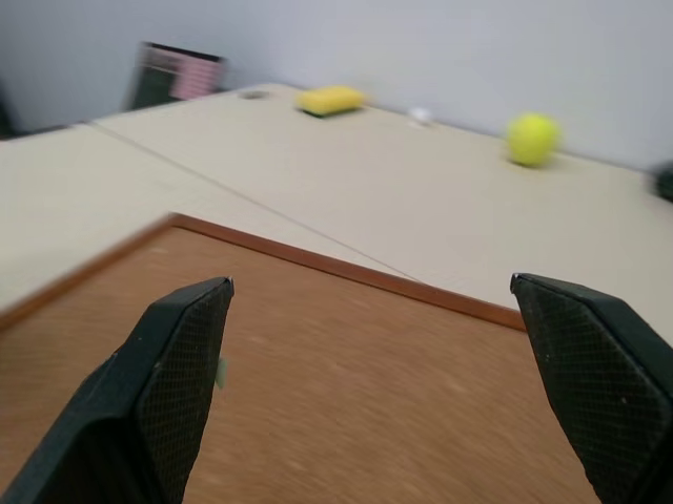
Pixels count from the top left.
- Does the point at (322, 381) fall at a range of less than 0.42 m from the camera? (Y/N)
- Y
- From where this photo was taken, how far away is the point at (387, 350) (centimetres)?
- roughly 24.7 cm
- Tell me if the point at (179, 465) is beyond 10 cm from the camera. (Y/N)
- N
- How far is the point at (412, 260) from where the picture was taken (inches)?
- roughly 13.4 in
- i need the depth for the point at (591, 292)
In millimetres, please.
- roughly 79 mm
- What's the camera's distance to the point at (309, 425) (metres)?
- roughly 0.204 m
